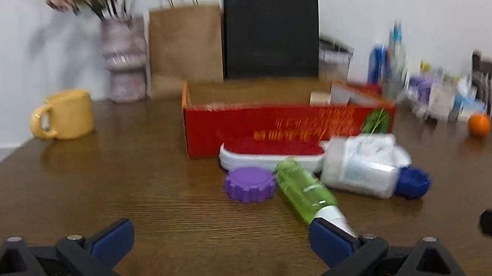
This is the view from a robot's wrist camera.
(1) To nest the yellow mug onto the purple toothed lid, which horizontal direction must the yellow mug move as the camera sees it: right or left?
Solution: Right.
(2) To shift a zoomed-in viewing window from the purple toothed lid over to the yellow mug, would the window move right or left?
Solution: Left.
